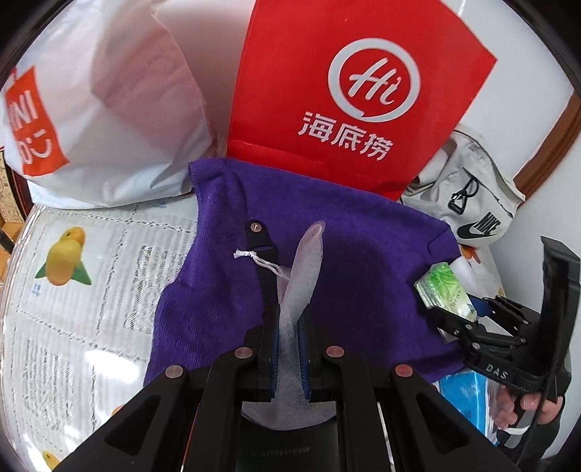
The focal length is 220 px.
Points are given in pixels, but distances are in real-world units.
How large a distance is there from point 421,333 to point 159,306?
24.8cm

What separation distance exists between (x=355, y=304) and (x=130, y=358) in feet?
0.661

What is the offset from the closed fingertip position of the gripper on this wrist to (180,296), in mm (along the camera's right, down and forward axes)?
(-64, -8, -8)

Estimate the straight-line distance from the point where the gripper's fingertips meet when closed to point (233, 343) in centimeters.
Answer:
4.5

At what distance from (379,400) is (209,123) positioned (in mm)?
248

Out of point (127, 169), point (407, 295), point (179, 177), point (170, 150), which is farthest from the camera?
point (407, 295)

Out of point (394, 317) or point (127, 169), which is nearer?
point (127, 169)

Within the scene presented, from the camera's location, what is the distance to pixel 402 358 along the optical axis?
0.185m

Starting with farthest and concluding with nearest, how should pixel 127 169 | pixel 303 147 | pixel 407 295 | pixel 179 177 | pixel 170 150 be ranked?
pixel 407 295 → pixel 303 147 → pixel 179 177 → pixel 170 150 → pixel 127 169

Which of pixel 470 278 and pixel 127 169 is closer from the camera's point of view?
pixel 127 169

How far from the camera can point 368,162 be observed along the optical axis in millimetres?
214

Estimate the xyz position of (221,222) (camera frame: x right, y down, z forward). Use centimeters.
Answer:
(-5.3, -2.4, 17.5)

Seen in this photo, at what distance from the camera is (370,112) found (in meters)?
0.164

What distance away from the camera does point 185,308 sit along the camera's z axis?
121 millimetres

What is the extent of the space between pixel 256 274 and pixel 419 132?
215 mm

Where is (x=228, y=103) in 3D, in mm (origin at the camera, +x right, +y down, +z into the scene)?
(-59, -150, 183)

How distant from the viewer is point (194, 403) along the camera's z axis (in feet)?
0.196

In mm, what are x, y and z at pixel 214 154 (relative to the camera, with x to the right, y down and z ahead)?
(-79, -106, 218)

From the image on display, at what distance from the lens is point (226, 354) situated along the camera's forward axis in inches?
2.85

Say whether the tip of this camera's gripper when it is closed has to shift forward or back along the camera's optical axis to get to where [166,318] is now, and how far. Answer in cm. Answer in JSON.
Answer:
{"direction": "back", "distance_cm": 1.8}

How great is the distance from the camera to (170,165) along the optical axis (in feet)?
0.544

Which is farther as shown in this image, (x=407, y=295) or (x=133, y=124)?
(x=407, y=295)

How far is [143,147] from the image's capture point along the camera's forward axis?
0.424 feet

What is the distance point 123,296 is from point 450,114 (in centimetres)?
35.0

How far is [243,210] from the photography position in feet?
0.670

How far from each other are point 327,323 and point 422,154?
0.209m

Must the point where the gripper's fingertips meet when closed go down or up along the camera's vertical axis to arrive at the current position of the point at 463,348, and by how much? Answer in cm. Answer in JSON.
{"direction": "down", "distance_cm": 4.4}
